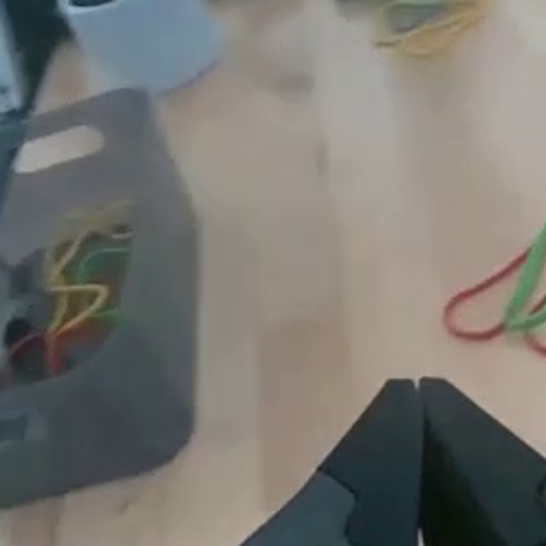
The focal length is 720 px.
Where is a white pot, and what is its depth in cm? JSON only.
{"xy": [146, 34], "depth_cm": 50.2}
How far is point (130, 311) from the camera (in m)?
0.274
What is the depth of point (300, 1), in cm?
57.8
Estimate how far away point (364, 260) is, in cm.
36.5
